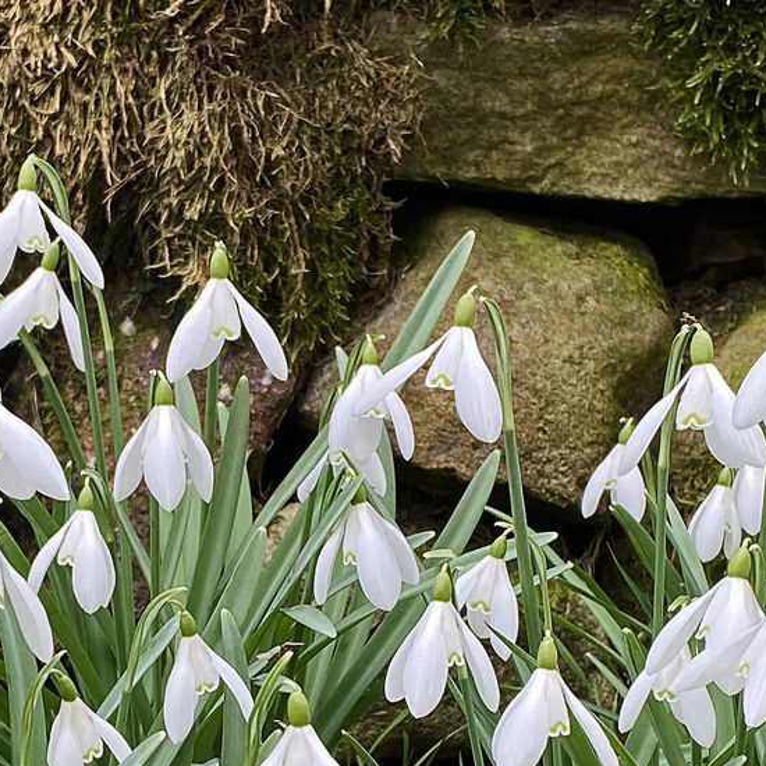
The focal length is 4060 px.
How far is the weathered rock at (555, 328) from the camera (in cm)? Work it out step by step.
Edges: (366, 330), (672, 330)
Actual span ≈ 9.2 cm
Span in pixels = 672 − 366 = 306 px
Distance = focal length × actual span / span in pixels = 4060 × 9.2 / 306 = 122.1 cm
